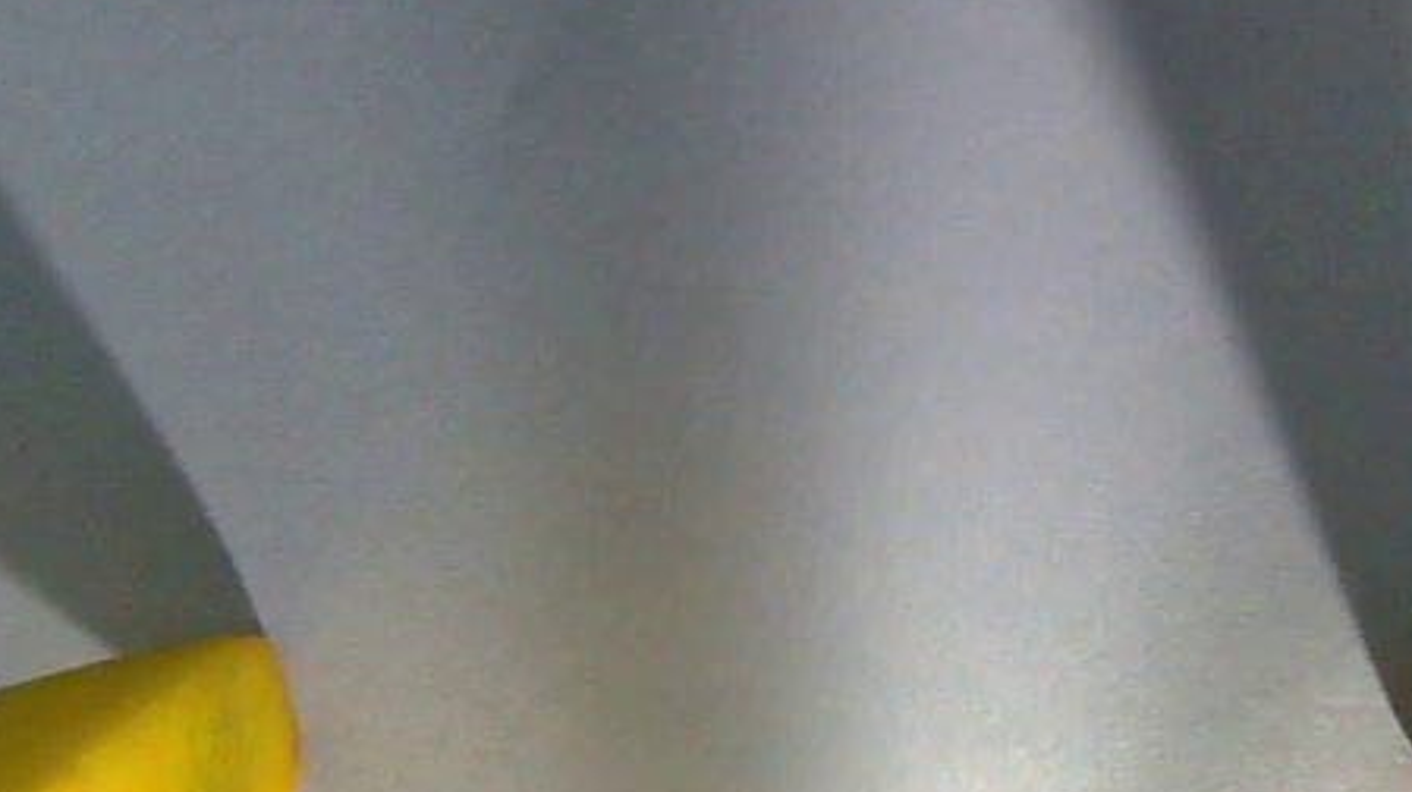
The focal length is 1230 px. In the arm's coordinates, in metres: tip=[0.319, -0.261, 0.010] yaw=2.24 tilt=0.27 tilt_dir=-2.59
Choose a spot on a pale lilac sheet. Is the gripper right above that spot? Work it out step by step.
Pale lilac sheet: at (838, 231)
Where the gripper would land: (852, 704)
Offset right in the image ≈ -0.001 m
Offset up in the image ≈ 0.038 m
Image right, in the arm's axes = (cos(yaw), sin(yaw)) = (cos(2.24), sin(2.24)) = (-0.620, 0.784)
Image up, in the arm's axes = (-sin(yaw), cos(yaw)) = (-0.784, -0.620)
Move = offset right * image right + offset up * image up = -0.001 * (-0.620, 0.784) + 0.038 * (-0.784, -0.620) = (-0.029, -0.024) m
New position = tip + move = (0.319, -0.261) + (-0.029, -0.024) = (0.290, -0.285) m
Length of the move = sqrt((-0.029)^2 + (-0.024)^2) = 0.038 m
Lined up (within 0.02 m)? 0.038 >= 0.02, so no
